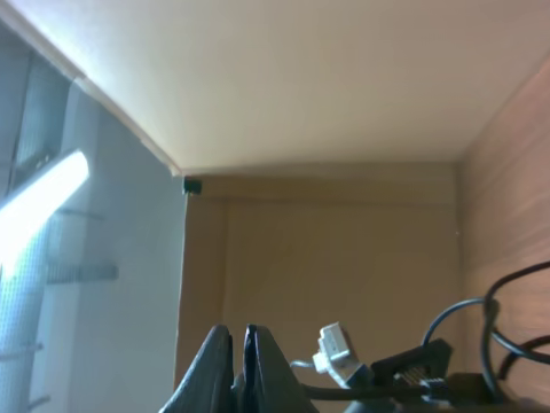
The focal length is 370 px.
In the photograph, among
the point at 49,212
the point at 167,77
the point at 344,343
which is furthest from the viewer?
the point at 49,212

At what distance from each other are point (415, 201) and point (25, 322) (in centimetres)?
230.7

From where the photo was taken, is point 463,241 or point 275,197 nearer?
point 463,241

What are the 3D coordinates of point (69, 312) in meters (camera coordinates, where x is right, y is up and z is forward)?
(-1.491, -0.770, 2.560)

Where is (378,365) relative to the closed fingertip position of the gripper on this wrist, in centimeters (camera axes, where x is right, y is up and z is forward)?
(11.3, -12.7, 29.3)

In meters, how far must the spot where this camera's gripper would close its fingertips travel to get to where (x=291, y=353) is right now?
0.951

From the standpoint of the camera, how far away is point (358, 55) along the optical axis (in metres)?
0.574

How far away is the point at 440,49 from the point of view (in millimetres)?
555

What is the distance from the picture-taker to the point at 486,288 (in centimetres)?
77.0

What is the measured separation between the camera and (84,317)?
2.619 metres

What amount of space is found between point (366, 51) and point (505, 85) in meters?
0.253

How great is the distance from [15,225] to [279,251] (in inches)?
58.35

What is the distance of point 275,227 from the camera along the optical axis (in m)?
1.055

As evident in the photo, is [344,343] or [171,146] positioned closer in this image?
[344,343]

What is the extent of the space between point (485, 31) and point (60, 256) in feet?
8.634

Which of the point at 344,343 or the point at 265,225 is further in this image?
the point at 265,225

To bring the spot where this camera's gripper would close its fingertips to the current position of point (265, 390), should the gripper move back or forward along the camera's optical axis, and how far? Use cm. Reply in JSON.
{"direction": "back", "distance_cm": 3.4}

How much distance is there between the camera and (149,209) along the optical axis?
8.737 ft

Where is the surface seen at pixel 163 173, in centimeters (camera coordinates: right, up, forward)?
(-82.7, 24.0, 267.9)

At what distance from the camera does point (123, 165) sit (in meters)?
2.749

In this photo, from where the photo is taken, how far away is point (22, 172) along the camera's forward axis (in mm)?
2036

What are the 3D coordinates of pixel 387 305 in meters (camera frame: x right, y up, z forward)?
(0.276, -0.245, 0.944)

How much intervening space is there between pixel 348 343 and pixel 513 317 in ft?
1.297

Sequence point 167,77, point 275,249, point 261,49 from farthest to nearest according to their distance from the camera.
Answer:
point 275,249
point 167,77
point 261,49

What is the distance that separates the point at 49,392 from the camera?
2.400m

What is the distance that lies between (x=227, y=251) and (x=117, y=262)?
6.230 feet

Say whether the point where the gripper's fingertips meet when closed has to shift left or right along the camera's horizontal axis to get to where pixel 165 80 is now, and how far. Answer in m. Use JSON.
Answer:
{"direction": "left", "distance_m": 0.193}
